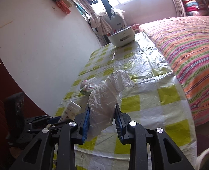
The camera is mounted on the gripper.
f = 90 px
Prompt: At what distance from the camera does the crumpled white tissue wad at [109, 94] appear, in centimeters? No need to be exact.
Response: Approximately 10 centimeters

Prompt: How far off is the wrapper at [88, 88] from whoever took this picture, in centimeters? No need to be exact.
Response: Approximately 33 centimeters

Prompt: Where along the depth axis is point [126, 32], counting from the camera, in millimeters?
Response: Approximately 575 millimeters

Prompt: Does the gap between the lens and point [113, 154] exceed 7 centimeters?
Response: Yes

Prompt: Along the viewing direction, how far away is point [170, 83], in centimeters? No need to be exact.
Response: Approximately 21 centimeters

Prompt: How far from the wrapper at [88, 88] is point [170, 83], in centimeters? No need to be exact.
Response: Approximately 28 centimeters

